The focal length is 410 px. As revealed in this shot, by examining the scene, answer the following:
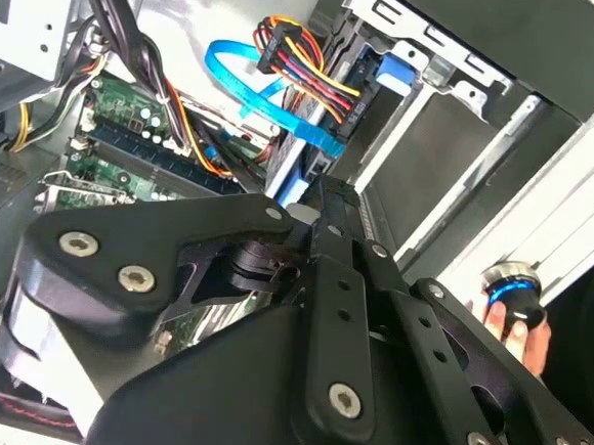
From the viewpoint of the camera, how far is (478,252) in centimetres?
43.9

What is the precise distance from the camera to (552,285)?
465mm

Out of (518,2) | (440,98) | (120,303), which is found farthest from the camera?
(440,98)

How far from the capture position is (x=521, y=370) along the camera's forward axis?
0.097 m

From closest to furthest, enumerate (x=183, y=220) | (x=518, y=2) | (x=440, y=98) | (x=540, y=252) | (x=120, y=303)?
(x=120, y=303) < (x=183, y=220) < (x=518, y=2) < (x=440, y=98) < (x=540, y=252)

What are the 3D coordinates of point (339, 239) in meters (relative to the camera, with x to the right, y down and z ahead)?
(0.013, 0.005, 0.121)

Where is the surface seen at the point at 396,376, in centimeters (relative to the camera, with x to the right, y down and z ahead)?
(2.0, 3.2, 8.3)

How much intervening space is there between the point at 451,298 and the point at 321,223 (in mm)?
44

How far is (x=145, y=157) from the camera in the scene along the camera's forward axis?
1.103 feet

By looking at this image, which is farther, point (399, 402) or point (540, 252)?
point (540, 252)

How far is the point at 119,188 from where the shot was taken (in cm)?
37.7

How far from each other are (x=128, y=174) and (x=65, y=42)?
20.1 cm

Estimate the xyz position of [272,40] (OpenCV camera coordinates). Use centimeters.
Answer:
(-1.1, -8.3, 18.5)

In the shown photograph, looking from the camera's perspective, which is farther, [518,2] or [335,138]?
[335,138]

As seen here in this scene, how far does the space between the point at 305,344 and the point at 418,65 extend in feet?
0.501

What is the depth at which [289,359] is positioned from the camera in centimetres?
7.4

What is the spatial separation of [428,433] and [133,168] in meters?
0.336

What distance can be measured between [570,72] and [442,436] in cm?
16.9

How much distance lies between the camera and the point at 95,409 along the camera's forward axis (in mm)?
62

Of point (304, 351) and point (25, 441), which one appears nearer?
point (304, 351)

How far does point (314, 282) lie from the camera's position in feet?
0.286

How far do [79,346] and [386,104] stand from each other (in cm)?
17.3

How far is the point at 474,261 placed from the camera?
1.463ft
